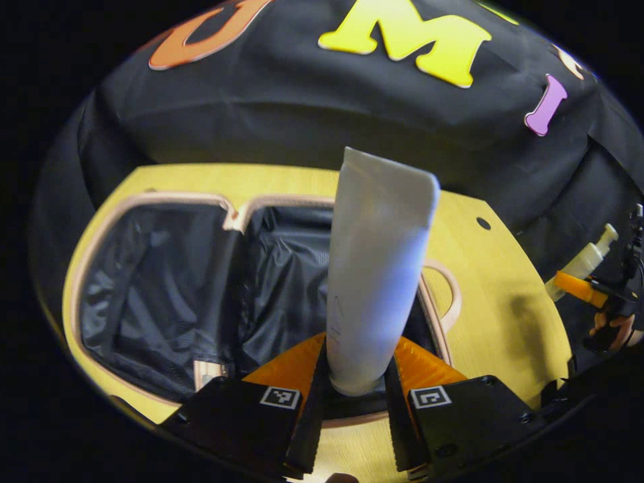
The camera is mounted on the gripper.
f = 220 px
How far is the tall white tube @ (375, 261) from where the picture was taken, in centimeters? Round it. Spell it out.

Six centimetres.

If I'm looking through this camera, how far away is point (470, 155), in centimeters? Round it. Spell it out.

Forty-one centimetres.

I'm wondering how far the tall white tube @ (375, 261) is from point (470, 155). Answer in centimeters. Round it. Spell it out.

Fifty-seven centimetres.

